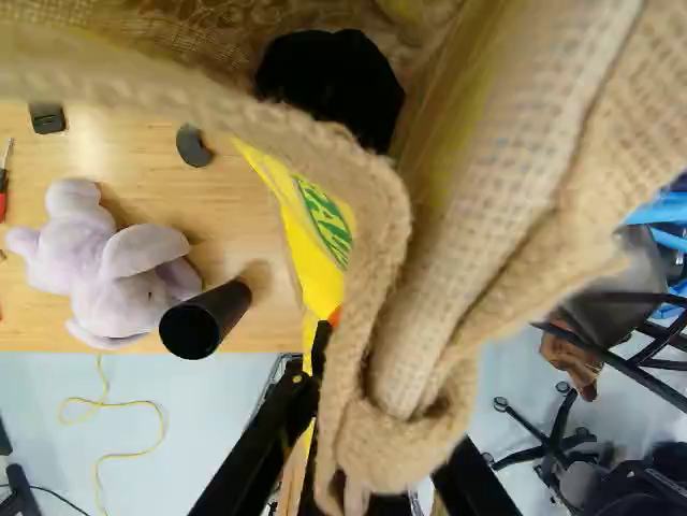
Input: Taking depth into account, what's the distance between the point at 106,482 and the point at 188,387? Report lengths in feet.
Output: About 2.7 feet.
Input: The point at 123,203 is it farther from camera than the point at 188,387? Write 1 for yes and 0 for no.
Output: 0
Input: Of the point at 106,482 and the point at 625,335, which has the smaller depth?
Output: The point at 625,335.
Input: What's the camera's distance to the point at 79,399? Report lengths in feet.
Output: About 4.2 feet.
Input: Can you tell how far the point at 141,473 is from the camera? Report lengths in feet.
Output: About 4.6 feet.
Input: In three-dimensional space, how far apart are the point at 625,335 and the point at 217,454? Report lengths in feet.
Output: About 6.4 feet.
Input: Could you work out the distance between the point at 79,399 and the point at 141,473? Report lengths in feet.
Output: About 1.8 feet.
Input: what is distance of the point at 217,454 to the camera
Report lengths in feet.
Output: About 4.6 feet.
